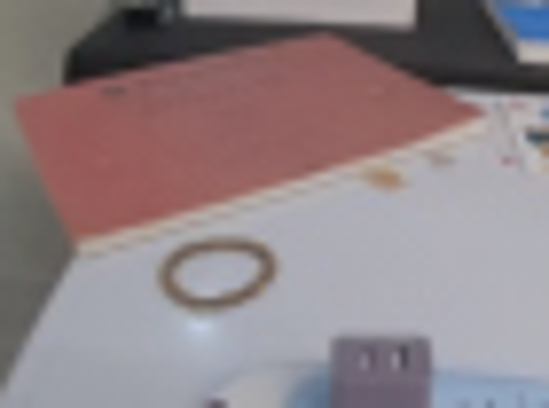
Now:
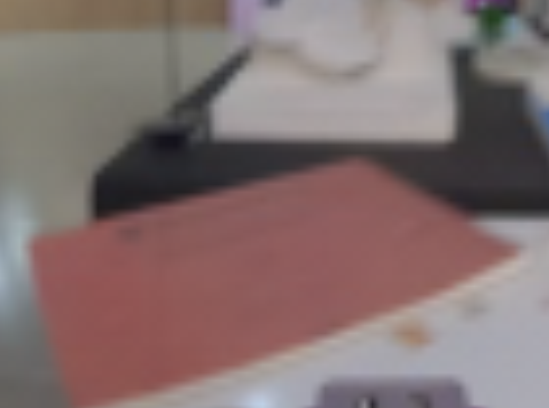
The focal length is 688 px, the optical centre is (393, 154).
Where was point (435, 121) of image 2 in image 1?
[396, 8]
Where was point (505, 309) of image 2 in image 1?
[469, 163]
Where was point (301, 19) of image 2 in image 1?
out of view
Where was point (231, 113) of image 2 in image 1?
out of view
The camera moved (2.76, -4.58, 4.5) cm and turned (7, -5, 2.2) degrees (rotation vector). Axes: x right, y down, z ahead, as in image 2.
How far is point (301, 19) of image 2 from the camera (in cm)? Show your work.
In image 1: out of view, so can't triangulate
Estimated depth ≈ 102.1 cm
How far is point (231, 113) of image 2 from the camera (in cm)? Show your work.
In image 1: out of view, so can't triangulate
Estimated depth ≈ 95.7 cm
